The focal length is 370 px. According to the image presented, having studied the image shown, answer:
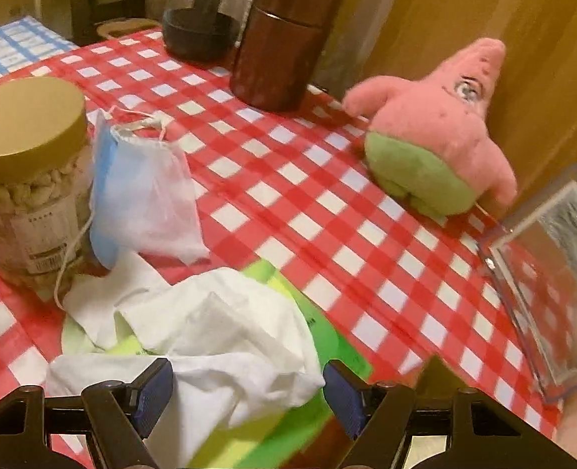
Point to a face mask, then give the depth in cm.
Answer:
(144, 197), 32.8 cm

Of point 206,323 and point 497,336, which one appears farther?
point 497,336

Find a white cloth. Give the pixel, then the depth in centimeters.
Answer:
(229, 347), 15.2 centimeters

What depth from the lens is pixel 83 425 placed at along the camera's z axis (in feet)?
0.248

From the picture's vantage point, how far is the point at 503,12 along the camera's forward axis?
1.207ft

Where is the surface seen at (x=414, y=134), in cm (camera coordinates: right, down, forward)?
(14.0, -11.2, 39.0)

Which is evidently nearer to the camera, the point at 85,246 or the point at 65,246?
the point at 65,246

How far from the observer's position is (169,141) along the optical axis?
400mm

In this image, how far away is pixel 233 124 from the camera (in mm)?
457

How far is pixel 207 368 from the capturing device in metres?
0.138

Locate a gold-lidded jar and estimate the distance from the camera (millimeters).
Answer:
[24,172], 171 millimeters

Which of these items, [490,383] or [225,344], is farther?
[490,383]

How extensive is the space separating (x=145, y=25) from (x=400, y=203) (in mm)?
1985

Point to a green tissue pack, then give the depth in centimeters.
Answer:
[299, 432], 16.0 centimeters

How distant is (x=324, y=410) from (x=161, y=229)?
214mm

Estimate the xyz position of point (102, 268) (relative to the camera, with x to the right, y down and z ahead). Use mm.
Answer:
(-147, 25, 270)

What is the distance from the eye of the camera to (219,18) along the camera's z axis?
50.5cm

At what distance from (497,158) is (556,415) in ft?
1.038

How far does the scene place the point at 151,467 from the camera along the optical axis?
0.055 meters

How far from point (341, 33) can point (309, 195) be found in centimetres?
75.2

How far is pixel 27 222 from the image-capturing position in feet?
0.631

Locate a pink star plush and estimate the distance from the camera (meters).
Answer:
(434, 132), 0.378 meters
